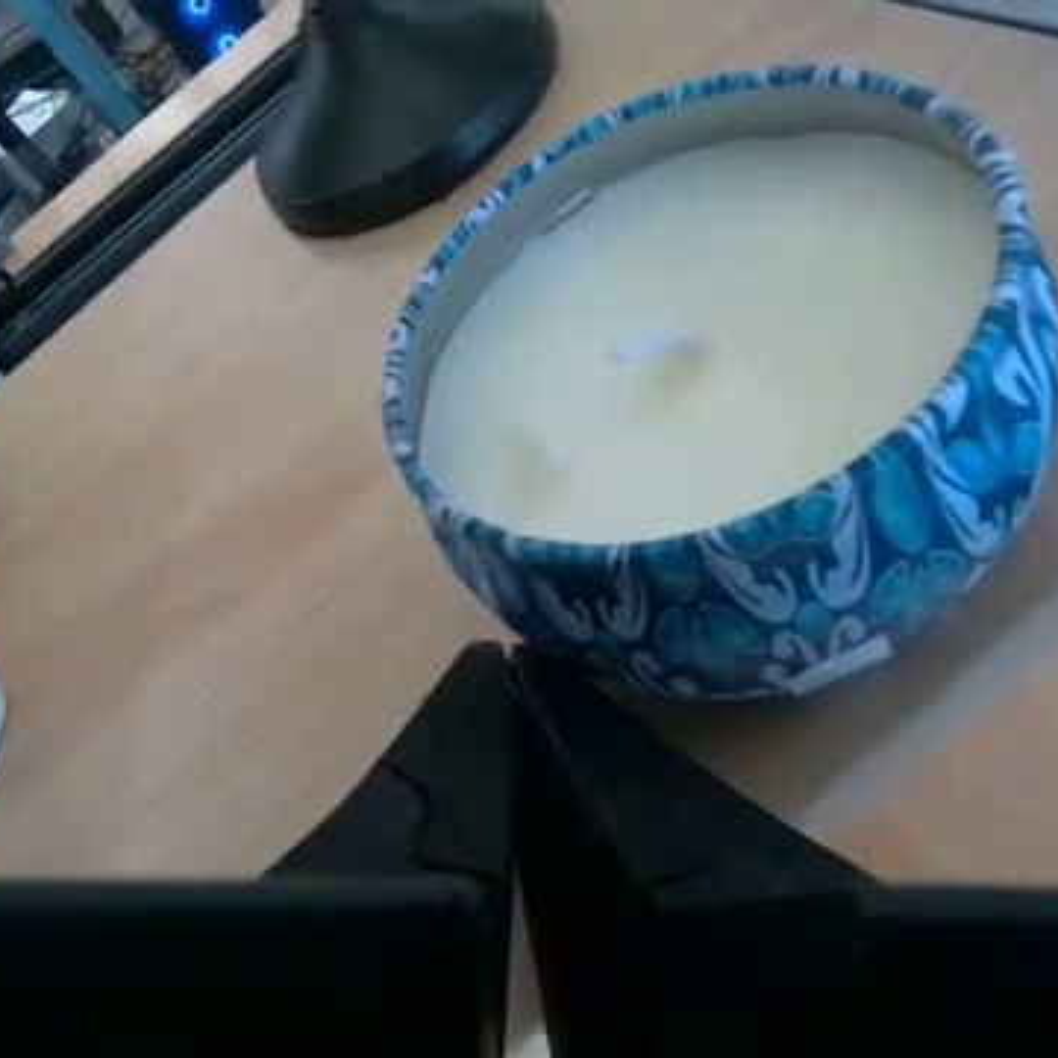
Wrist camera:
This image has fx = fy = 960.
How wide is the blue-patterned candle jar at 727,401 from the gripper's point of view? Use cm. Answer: 5.6 centimetres
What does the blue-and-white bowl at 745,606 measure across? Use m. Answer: 0.055 metres
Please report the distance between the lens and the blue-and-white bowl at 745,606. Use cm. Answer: 7.6 centimetres
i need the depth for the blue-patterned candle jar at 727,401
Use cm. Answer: 9.1 centimetres
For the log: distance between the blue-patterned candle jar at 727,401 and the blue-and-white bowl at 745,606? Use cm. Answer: 2.4 centimetres
